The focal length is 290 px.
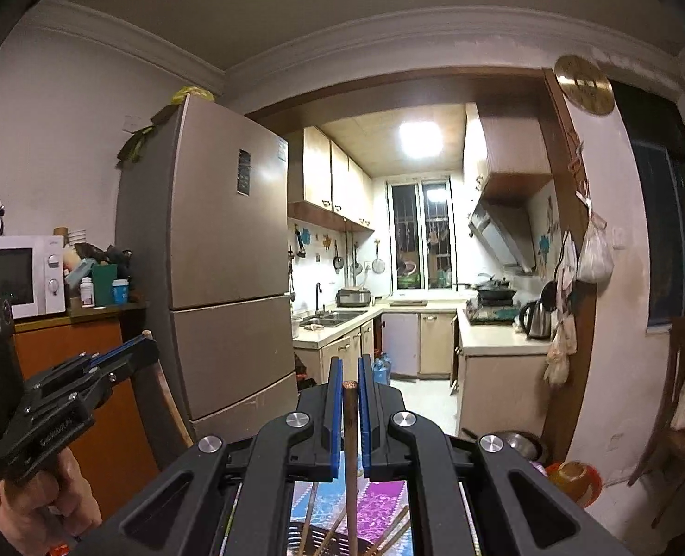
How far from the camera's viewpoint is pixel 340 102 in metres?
1.291

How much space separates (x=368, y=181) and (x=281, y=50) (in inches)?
81.01

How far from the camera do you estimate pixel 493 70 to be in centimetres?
91.7

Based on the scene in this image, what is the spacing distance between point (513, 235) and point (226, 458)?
2.074 m

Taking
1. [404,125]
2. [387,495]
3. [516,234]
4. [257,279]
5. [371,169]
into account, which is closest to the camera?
[387,495]

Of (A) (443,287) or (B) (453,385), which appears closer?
(B) (453,385)

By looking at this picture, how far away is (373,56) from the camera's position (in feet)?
3.708

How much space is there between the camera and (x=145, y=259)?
798 millimetres

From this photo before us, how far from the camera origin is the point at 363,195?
117.79 inches

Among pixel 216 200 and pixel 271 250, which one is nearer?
pixel 216 200

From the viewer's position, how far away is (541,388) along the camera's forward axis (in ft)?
3.733

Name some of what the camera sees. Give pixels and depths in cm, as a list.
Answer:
- tall fridge [224, 269]: 88.0 cm
- kitchen counter [498, 339]: 136.4 cm
- kettle [534, 318]: 128.3 cm

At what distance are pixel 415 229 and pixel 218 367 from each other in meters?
2.955

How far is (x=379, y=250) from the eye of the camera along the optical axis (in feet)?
11.082

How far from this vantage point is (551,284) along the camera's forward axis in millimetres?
1019

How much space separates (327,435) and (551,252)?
1748 millimetres

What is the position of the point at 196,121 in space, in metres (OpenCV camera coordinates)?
(-0.472, -0.511, 0.735)

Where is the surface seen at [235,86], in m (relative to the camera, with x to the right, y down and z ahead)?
(-0.683, -1.234, 1.434)
